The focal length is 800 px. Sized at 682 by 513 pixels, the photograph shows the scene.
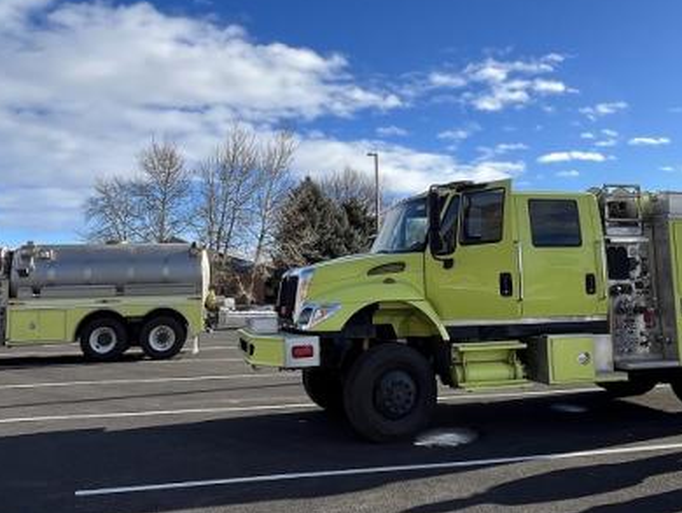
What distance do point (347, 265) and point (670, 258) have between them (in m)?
4.01

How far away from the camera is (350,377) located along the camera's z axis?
860 cm

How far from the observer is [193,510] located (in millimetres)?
6225

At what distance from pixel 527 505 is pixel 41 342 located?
16015 mm

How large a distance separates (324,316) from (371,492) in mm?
2275

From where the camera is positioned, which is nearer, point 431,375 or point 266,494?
point 266,494

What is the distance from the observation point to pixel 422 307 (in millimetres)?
8745

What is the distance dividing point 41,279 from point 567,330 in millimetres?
14507

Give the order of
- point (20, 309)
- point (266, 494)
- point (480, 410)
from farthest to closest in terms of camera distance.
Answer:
point (20, 309)
point (480, 410)
point (266, 494)

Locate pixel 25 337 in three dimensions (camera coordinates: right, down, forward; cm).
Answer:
(-759, 192, 1955)

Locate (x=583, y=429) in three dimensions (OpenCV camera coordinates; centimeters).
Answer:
(278, 198, 927)

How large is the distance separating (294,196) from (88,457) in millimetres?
50202

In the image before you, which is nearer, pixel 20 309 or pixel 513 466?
pixel 513 466

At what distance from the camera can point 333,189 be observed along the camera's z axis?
7452 cm

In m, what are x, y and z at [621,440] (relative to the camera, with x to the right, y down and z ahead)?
(2.99, 1.95, 8.61)

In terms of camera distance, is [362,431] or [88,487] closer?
[88,487]

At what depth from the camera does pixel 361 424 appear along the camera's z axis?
8524mm

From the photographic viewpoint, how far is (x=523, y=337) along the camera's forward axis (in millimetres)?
9197

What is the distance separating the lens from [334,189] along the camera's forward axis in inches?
2936

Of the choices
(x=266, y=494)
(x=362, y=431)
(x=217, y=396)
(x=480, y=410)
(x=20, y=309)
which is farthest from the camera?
(x=20, y=309)

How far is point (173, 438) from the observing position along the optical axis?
30.0ft

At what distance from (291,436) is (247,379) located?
616 cm

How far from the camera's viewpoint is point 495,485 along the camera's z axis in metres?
6.77
